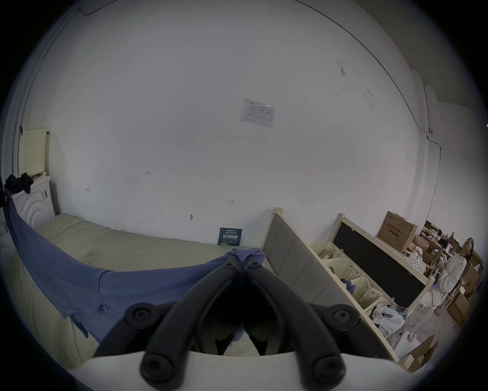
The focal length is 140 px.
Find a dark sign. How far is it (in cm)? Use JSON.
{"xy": [230, 237], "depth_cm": 110.4}
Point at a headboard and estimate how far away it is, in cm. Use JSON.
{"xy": [293, 261], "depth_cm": 67.9}
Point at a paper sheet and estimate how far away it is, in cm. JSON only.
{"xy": [257, 113], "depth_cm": 86.3}
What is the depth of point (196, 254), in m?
0.882
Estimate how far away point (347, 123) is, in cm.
101.2
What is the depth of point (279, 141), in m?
0.955
